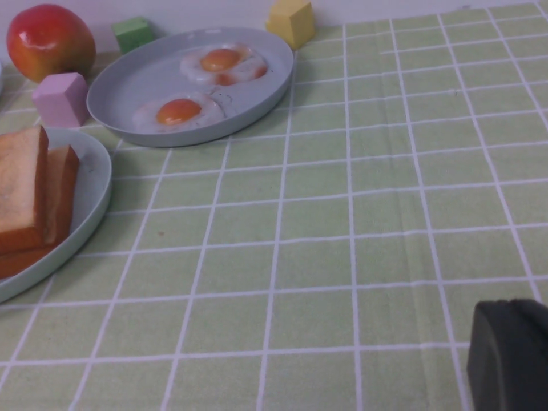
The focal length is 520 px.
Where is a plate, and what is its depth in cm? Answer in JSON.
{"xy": [142, 79], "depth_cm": 50.8}
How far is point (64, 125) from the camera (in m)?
0.467
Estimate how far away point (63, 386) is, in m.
0.273
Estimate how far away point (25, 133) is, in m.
0.382
